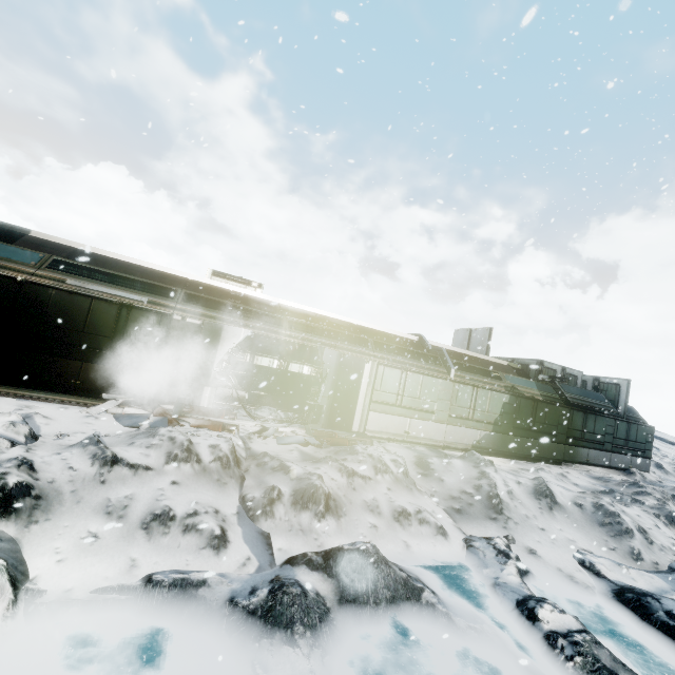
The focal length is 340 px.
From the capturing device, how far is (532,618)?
5289mm

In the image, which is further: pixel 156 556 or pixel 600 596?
pixel 600 596

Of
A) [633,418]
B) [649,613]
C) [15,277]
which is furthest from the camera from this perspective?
[633,418]

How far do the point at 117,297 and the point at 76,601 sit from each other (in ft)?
26.2

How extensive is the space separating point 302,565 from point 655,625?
20.6ft

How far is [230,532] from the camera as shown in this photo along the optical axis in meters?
5.58

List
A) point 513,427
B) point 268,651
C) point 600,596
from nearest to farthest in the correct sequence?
point 268,651 < point 600,596 < point 513,427

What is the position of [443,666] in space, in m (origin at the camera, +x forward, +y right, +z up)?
(4.47, 1.40, -4.35)

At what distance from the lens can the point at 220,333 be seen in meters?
10.3

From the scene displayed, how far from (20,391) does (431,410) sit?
41.9 feet

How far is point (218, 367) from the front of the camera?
10.7m

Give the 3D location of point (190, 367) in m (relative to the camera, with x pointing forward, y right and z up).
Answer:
(10.44, -4.55, -0.93)

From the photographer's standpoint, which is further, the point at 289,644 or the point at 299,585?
the point at 299,585

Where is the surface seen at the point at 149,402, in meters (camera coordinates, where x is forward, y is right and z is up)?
(9.47, -5.28, -1.82)

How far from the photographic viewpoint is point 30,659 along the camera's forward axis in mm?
3441

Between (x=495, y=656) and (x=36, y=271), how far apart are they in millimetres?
13102

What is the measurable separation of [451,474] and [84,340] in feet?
37.3

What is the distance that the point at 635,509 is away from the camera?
10820 mm

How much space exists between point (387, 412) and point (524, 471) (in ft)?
18.8

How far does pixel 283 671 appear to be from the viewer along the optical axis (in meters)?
3.70

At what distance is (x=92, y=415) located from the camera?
8.23 metres

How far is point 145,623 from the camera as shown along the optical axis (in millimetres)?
4023

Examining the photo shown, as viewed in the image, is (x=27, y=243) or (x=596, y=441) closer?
(x=27, y=243)
